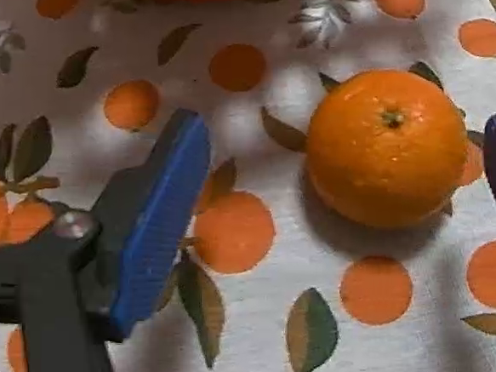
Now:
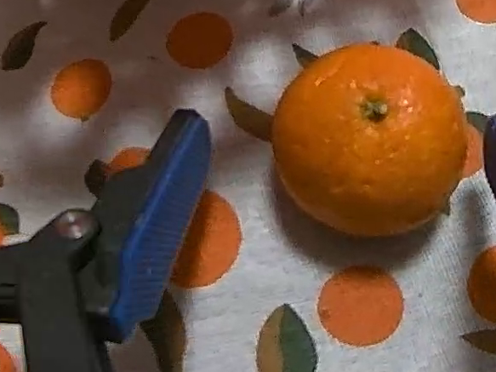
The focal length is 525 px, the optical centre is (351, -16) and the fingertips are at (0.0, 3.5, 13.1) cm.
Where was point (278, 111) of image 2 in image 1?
[310, 123]
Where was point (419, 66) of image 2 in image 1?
[428, 88]
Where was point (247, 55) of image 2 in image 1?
[279, 80]
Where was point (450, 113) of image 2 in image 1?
[455, 124]
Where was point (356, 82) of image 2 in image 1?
[378, 97]
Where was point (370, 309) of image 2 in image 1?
[384, 293]
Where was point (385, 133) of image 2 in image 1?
[401, 136]
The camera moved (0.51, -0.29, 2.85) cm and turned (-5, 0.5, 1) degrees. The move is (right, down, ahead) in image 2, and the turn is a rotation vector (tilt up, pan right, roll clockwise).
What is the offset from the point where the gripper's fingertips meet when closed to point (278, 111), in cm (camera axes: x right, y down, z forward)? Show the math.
Match in image 1: (310, 123)
Lens distortion: small
Without the rotation = (310, 123) rotated by (5, -0.5, -1) degrees = (308, 76)
Shift in y = 76 - 111 = -35 px
Pixels from centre = 76 - (-16) = 92 px
Depth = (focal length * move down - pixels from centre * move ahead) / shift = (525 * (-0.29) - 92 * 2.85) / (-35) = (-152.25 - 262.2) / (-35) = -414.45 / (-35) = 11.8 cm
Right of the camera = (x - centre x) * depth / focal length = (278 - 351) * 11.8 / 525 = -1.6 cm
Down from the camera = (y - centre y) * depth / focal length = (111 - (-16)) * 11.8 / 525 = 2.9 cm
Offset = (right, down, depth) - fingertips = (-1.6, 2.9, 11.8) - (0.0, 3.5, 13.1) = (-1.6, -0.6, -1.3) cm
Between the fingers? yes
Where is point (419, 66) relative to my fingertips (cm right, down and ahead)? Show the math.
Match in image 1: (428, 88)
Lens distortion: small
Without the rotation = (428, 88) rotated by (5, -0.5, -1) degrees = (424, 40)
Shift in y = 40 - 66 = -26 px
Pixels from centre = 40 - (-16) = 56 px
Depth = (focal length * move down - pixels from centre * move ahead) / shift = (525 * (-0.29) - 56 * 2.85) / (-26) = (-152.25 - 159.6) / (-26) = -311.85 / (-26) = 12.0 cm
Right of the camera = (x - centre x) * depth / focal length = (419 - 351) * 12.0 / 525 = 1.6 cm
Down from the camera = (y - centre y) * depth / focal length = (66 - (-16)) * 12.0 / 525 = 1.9 cm
Offset = (right, down, depth) - fingertips = (1.6, 1.9, 12.0) - (0.0, 3.5, 13.1) = (1.6, -1.6, -1.1) cm
Between the fingers? maybe
